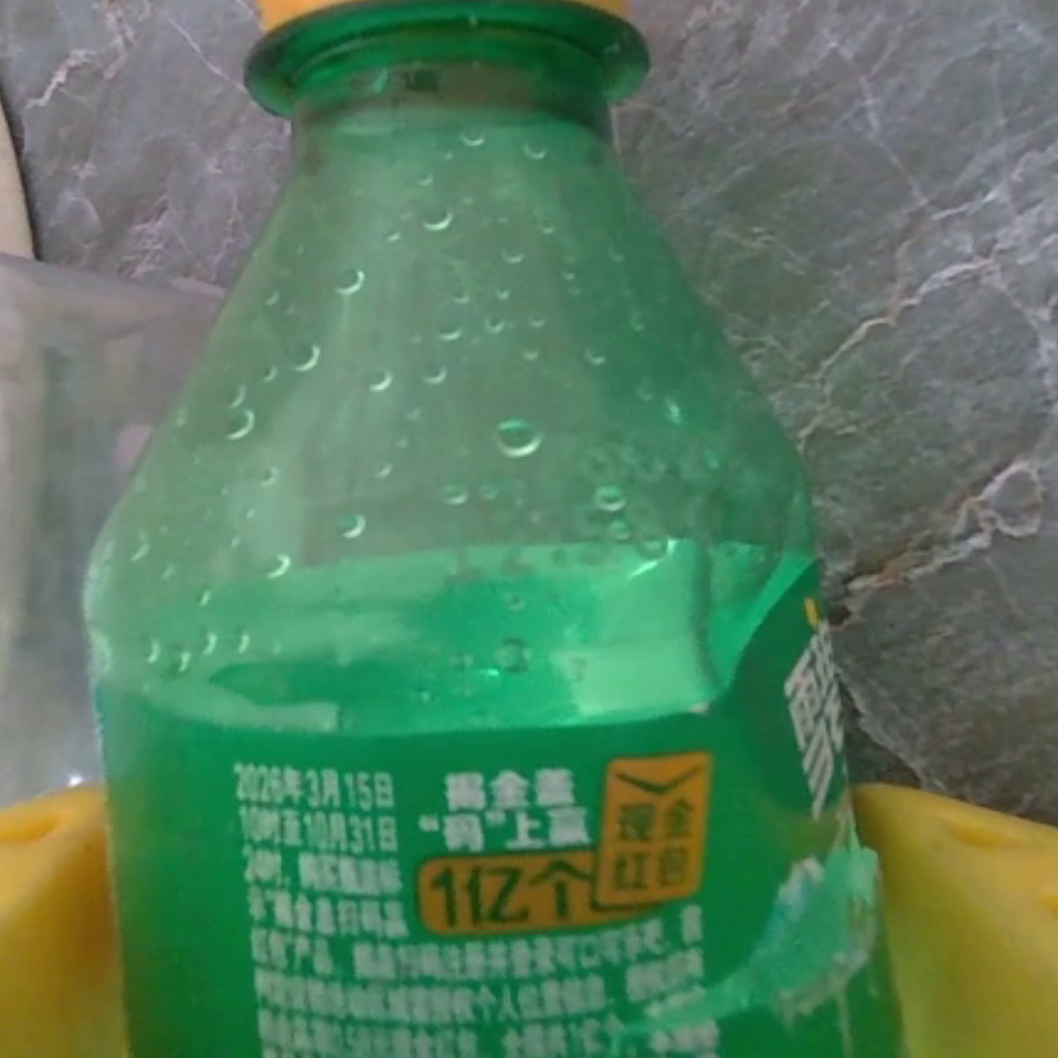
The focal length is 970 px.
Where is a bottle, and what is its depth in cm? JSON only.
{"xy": [469, 696], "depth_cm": 5.8}
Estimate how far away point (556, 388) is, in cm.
6.5
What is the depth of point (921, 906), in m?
0.08
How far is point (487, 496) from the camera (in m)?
0.06
